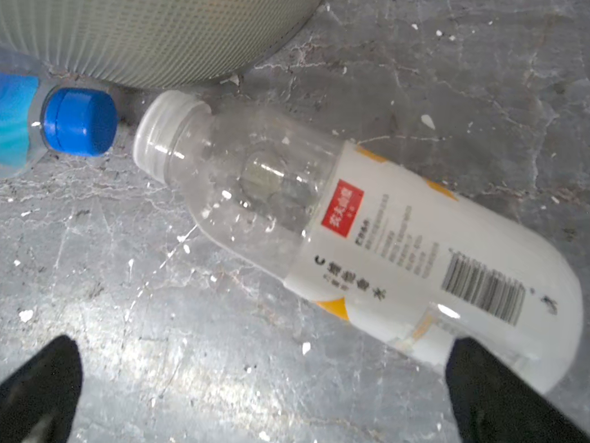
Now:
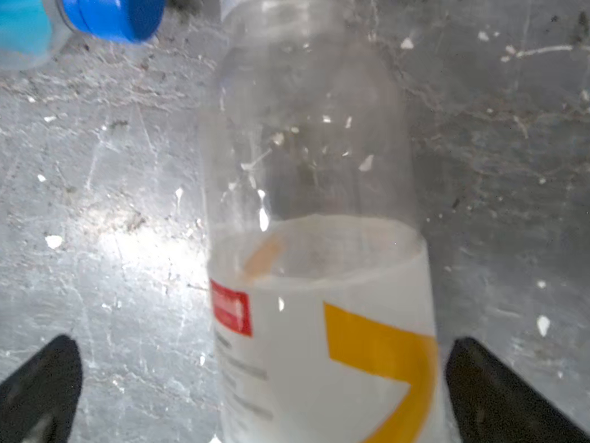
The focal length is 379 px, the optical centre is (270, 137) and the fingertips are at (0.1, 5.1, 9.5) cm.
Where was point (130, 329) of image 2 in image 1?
[92, 385]
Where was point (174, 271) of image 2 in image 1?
[128, 327]
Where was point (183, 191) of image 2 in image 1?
[134, 261]
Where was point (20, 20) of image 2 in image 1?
[11, 146]
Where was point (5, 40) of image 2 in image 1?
out of view
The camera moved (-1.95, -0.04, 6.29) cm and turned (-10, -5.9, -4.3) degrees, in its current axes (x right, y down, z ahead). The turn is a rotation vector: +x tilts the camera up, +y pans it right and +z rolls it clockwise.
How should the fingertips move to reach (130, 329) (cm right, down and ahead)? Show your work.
Same point in image 1: (92, 385)
Lens distortion: small, but non-square pixels can throw off triangulation
Estimated depth ≈ 17.0 cm
Right of the camera ≈ -6.3 cm
Down from the camera ≈ 8.1 cm
From the fingertips = (right, down, depth) − fingertips = (-6.3, 8.1, 17.0) − (0.1, 5.1, 9.5) = (-6.4, 3.0, 7.5) cm
Is that point where the fingertips would close? no
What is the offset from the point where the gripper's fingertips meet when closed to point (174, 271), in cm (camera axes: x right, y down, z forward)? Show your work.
Same point in image 1: (128, 327)
Lens distortion: small, but non-square pixels can throw off triangulation
Estimated depth ≈ 16.3 cm
Right of the camera ≈ -4.1 cm
Down from the camera ≈ 5.4 cm
From the fingertips = (right, down, depth) − fingertips = (-4.1, 5.4, 16.3) − (0.1, 5.1, 9.5) = (-4.2, 0.3, 6.8) cm
Is that point where the fingertips would close? no
